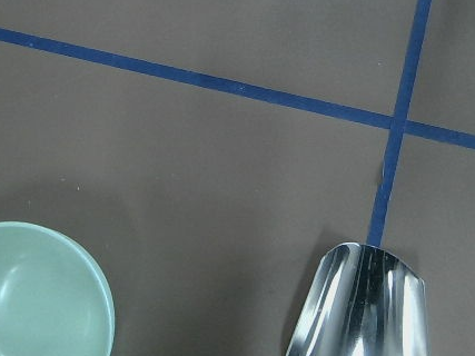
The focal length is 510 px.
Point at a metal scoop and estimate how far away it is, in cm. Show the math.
Position in the image: (360, 328)
Edge pixels: (303, 310), (425, 310)
Size in the image = 425 - 303 = 122 px
Real size ≈ 8.4 cm
Depth = focal length × real size / size in the image = 510 × 8.4 / 122 = 35.1 cm
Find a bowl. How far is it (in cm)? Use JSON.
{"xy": [11, 300], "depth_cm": 37.4}
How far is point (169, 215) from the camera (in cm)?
37.7
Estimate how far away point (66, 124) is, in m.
0.392
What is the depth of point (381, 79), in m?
0.379
